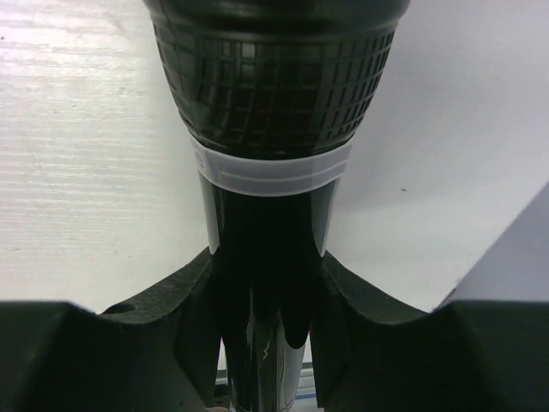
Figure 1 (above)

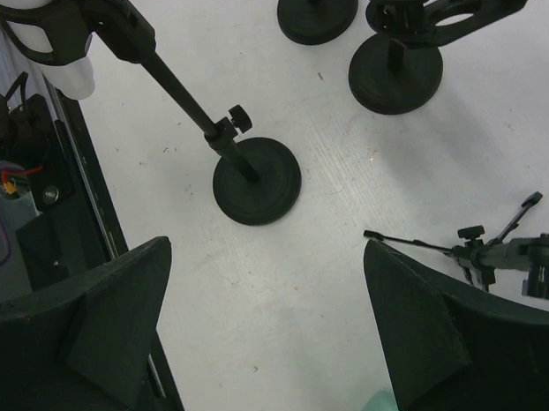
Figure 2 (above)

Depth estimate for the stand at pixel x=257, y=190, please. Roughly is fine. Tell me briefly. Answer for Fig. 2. Looks like 44 cm.
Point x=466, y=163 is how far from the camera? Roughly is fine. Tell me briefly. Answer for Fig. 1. Looks like 15 cm.
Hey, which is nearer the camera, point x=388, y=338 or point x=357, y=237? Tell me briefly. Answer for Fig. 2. Point x=388, y=338 is closer.
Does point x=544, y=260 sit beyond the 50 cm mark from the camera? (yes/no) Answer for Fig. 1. no
